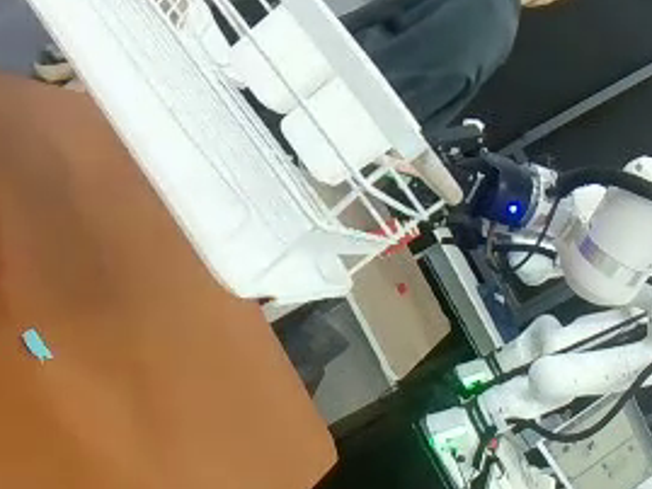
How much deeper does the point at (582, 56) sit in the image than the point at (449, 446), in m? Tell me briefly.
1.79 metres more distance.
Give the depth of the point at (136, 214) relative to the camera. Answer in m. Tell me briefly.
Roughly 1.01 metres.
Give me the depth of the point at (636, 20). Answer in m. Tell me briefly.
Estimated at 3.96 metres.
